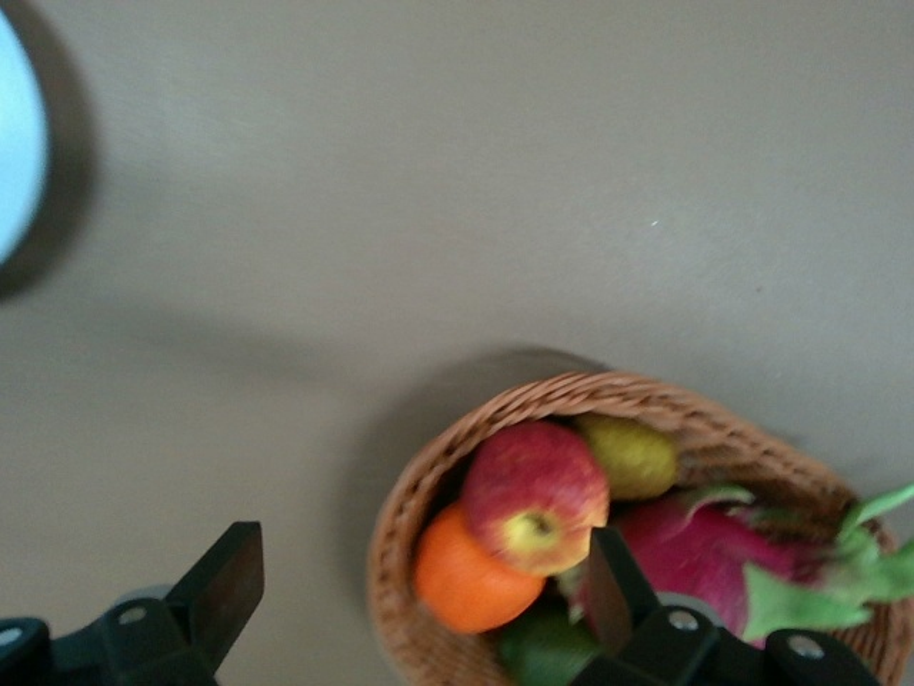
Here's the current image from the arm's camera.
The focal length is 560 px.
Does the ray from the fingers go within 1 inch of the apple at pixel (534,493)?
nope
Give the fingertip-relative position of the blue plate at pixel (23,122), gripper frame. I need it in inches.
8.5 inches to the left; 6.6 inches up; 5.3 inches forward
Along the approach axis only, how far from the fingertips to the apple at pixel (534,493)? I need it in inches.
3.6 inches
